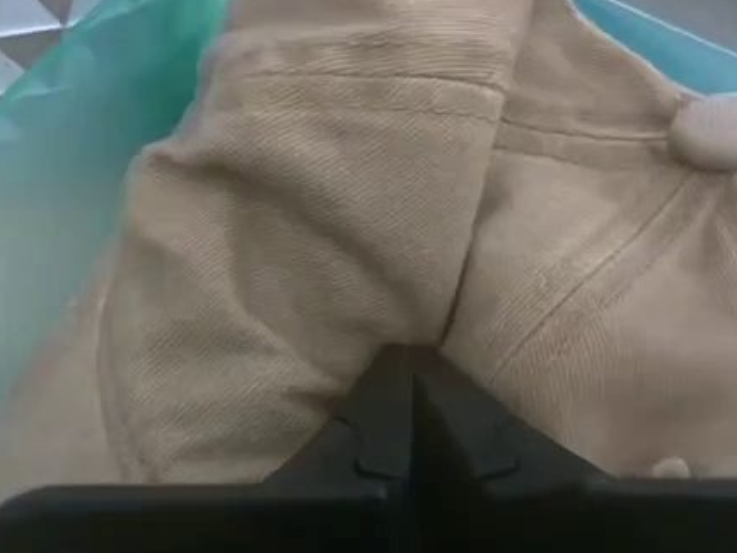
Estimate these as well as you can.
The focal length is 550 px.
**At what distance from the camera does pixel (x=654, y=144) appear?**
125mm

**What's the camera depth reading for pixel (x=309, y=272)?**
101mm

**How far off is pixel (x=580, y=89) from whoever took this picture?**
127mm

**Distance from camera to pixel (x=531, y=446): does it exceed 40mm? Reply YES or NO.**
YES

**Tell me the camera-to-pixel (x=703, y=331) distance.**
112mm

